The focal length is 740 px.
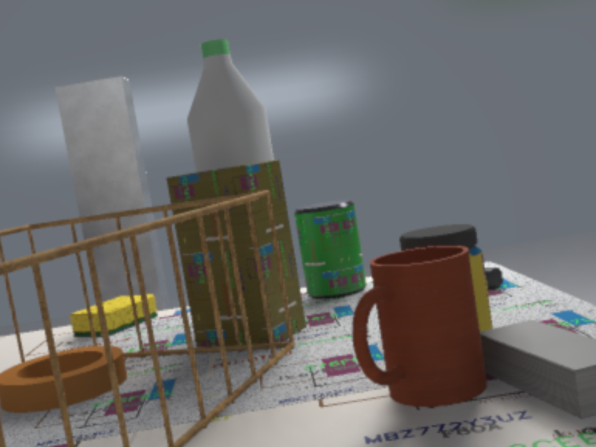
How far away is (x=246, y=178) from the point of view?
27.19 inches

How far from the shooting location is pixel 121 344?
822mm

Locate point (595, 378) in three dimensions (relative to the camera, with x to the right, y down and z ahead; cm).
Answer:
(17.2, 8.9, 43.1)

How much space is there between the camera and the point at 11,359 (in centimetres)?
83.4

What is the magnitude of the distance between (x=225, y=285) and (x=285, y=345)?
8.7cm

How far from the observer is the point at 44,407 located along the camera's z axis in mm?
616

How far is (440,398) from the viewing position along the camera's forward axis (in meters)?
0.485

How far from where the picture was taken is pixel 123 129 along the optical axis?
265.8cm

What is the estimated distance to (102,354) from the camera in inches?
26.88

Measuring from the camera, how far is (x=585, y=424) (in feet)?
1.388

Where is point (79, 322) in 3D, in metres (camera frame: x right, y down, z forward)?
(-0.262, 0.119, 0.890)

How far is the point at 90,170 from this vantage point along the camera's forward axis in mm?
2669

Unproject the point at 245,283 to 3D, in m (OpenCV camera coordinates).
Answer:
(-0.050, 0.058, 0.710)
